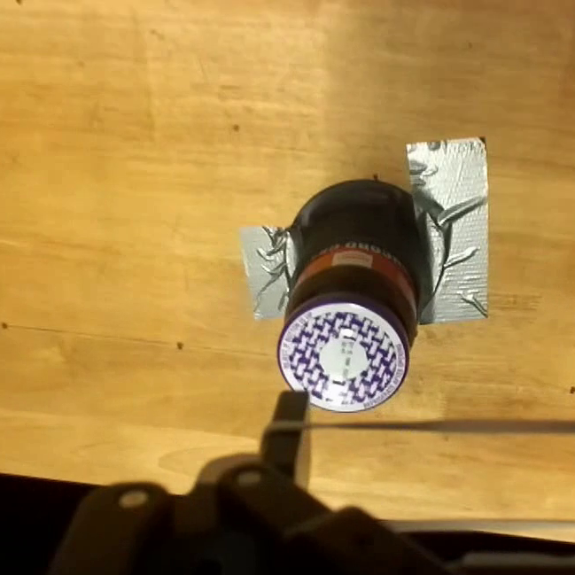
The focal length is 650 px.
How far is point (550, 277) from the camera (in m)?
0.438
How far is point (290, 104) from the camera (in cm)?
39.9
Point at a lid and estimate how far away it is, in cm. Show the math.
Position in the image: (342, 348)
Edge pixels: (278, 353), (407, 353)
Span in pixels = 407 - 278 = 129 px
Physical span ≈ 6.4 cm
Depth = focal length * physical span / span in pixels = 650 * 6.4 / 129 = 32.2 cm
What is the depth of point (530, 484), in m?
0.522
